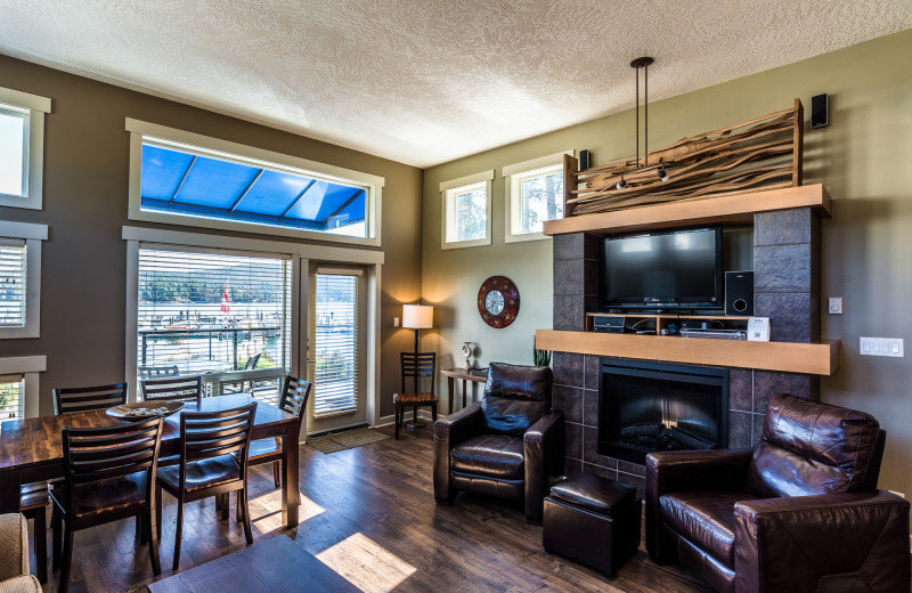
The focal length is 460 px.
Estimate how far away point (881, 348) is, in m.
2.998
